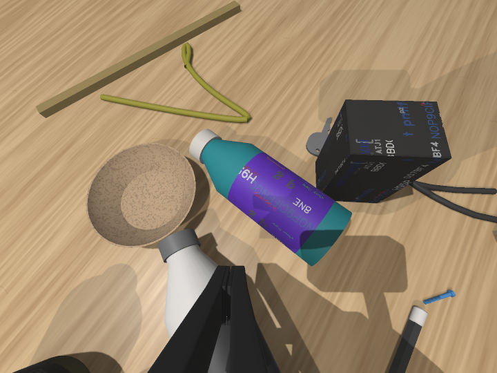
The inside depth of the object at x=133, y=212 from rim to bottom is 2 cm.
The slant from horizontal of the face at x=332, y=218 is 12°.
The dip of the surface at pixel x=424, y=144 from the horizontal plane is 0°.
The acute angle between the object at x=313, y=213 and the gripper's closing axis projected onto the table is 39°.
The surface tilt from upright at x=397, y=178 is 0°.
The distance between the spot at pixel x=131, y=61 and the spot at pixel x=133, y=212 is 19 cm.
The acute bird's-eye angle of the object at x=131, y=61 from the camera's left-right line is 37°.
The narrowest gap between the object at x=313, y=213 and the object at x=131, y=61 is 16 cm.
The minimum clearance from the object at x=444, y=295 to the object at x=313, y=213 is 9 cm.
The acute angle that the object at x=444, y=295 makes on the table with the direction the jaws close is 17°.
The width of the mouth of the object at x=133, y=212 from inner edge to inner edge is 9 cm.
